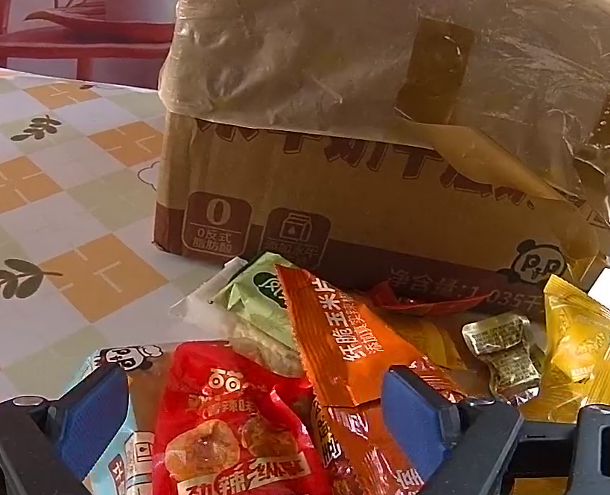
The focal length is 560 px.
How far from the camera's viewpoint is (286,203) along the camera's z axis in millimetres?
304

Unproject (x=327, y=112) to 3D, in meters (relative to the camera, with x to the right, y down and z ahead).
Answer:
(0.011, -0.066, 0.266)

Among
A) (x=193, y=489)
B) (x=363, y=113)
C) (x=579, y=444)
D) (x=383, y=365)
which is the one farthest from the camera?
(x=363, y=113)

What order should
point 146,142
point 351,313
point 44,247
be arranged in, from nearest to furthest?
point 351,313
point 44,247
point 146,142

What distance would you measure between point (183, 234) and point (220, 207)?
0.030 metres

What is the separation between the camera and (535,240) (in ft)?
1.057

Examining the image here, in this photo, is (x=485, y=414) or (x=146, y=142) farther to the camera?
(x=146, y=142)

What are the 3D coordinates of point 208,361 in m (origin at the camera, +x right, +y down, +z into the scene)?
(-0.037, 0.044, 0.211)

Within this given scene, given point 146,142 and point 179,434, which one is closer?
point 179,434

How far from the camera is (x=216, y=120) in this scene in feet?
0.882

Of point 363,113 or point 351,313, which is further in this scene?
point 363,113

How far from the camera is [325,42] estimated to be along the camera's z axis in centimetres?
24.5

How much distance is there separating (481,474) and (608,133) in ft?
0.858

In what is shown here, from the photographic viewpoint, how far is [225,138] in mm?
278

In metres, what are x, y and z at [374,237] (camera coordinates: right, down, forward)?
(0.040, -0.006, 0.319)

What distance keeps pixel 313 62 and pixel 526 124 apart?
0.377 feet

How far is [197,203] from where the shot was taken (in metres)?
0.304

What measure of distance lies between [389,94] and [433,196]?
0.223 ft

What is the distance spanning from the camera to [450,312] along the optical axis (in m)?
0.327

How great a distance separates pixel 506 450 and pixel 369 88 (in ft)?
0.677

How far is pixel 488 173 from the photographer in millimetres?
253

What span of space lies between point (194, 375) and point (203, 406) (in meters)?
0.016

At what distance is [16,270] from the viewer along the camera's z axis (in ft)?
0.952
